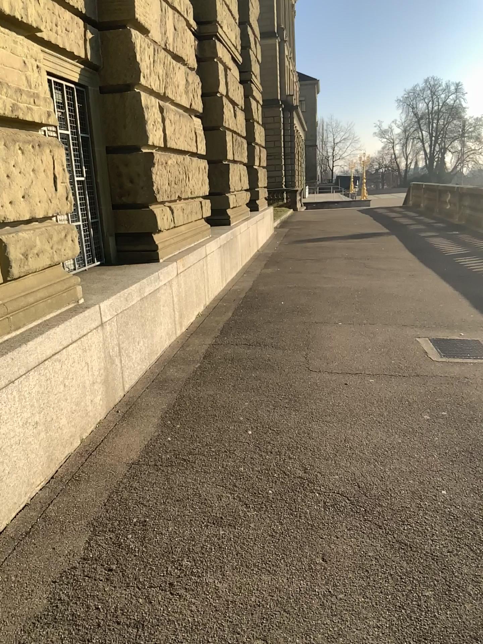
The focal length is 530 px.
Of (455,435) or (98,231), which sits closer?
(455,435)

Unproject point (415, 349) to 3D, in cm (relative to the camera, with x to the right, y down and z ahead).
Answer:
(148, 29, 452)

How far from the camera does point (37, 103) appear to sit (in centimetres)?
287

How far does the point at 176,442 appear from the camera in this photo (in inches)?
121

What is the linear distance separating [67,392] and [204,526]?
42.7 inches

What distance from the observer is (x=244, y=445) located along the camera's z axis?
3.03m

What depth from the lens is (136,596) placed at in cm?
195

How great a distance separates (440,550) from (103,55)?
4.55 meters

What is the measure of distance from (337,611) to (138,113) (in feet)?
14.2

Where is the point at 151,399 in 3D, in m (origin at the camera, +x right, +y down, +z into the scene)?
(-0.61, 0.58, 3.66)

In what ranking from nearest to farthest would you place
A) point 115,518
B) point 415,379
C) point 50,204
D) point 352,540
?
point 352,540
point 115,518
point 50,204
point 415,379

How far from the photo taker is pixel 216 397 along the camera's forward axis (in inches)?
145

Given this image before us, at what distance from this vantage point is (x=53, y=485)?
8.62 ft

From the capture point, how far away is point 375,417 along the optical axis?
3322 mm

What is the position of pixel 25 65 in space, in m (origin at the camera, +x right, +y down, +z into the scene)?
(-1.12, -1.30, 2.78)

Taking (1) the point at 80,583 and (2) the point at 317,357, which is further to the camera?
(2) the point at 317,357

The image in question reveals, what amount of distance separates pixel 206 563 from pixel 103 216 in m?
3.55

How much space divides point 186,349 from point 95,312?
149cm

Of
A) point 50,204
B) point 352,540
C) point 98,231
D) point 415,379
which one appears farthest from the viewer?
point 98,231

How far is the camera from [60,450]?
9.28 feet

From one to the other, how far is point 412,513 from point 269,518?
2.11 ft

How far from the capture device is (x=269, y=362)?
4316mm

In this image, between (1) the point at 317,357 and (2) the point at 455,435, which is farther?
(1) the point at 317,357
